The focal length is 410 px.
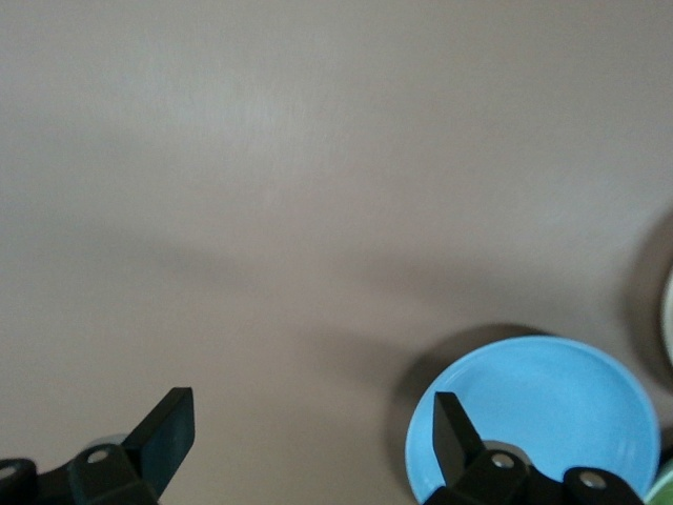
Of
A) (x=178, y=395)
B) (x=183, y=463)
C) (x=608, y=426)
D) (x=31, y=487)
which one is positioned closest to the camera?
(x=31, y=487)

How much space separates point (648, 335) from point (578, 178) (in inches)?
5.64

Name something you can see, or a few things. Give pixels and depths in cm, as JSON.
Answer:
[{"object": "blue plate", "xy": [536, 416], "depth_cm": 34.2}]

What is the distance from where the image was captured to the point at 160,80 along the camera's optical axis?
0.32m

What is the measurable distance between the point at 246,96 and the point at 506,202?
0.724 feet

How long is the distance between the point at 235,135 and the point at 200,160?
0.04m

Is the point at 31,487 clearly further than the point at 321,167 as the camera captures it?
No

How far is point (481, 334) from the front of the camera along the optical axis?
13.35 inches

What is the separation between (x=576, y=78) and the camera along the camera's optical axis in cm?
30.3

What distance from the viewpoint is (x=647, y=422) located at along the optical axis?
0.32 meters

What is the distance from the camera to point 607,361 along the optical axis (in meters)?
0.32

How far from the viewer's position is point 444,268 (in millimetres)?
332

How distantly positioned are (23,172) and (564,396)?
0.49 metres

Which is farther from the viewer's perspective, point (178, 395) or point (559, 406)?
point (559, 406)

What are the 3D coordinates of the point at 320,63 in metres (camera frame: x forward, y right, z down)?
(0.311, -0.015, -0.148)

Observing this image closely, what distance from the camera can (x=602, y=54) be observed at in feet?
0.98

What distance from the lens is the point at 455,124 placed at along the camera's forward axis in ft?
1.03

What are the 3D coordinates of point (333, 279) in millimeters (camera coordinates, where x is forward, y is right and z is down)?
(338, -5, 18)
